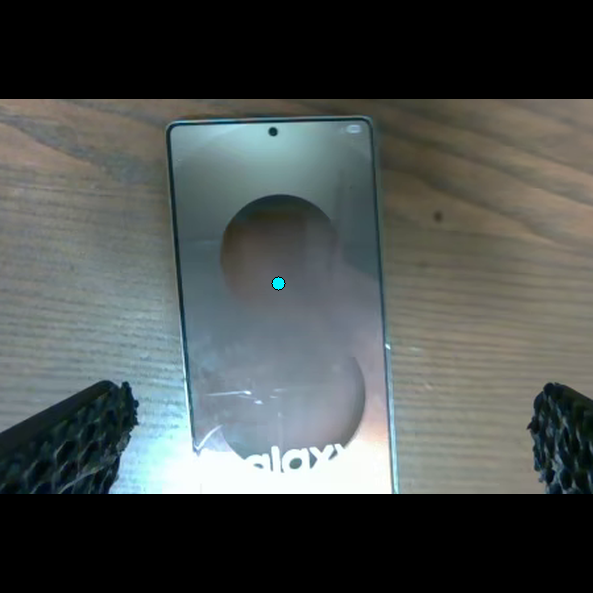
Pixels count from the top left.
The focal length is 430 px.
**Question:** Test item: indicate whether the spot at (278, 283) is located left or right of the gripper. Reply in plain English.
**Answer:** Aligning the TCP with the spot at (278, 283) requires a shift to the left.

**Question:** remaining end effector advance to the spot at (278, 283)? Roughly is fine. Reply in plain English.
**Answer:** The remaining forward travel before the fingers are even with the spot at (278, 283) is 0.07 m.

